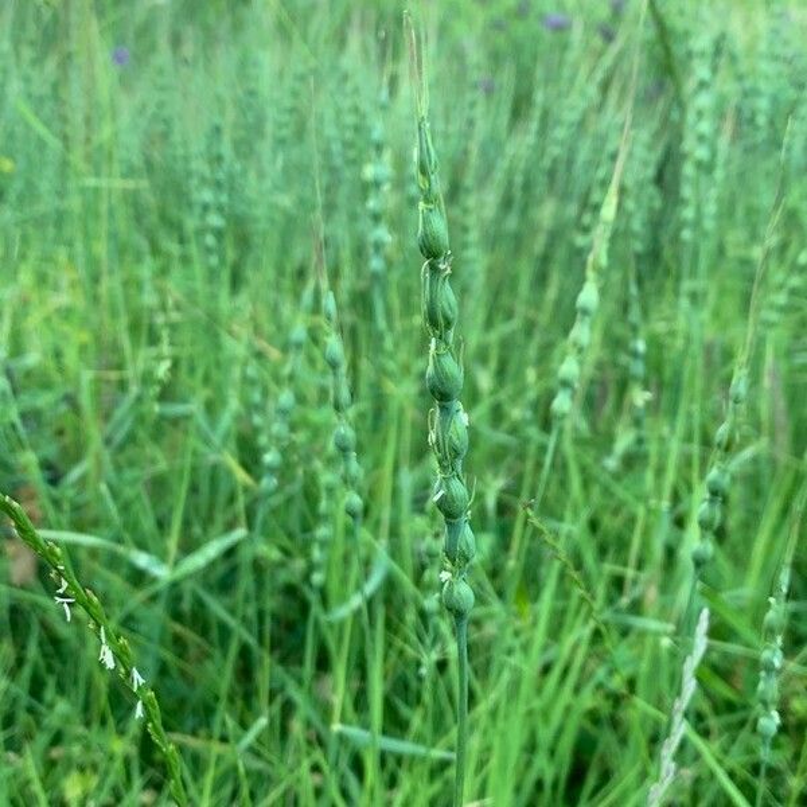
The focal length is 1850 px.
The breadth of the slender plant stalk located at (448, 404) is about 4 mm.
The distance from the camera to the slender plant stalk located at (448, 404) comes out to 265 mm.
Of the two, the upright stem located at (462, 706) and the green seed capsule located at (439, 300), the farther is the upright stem.
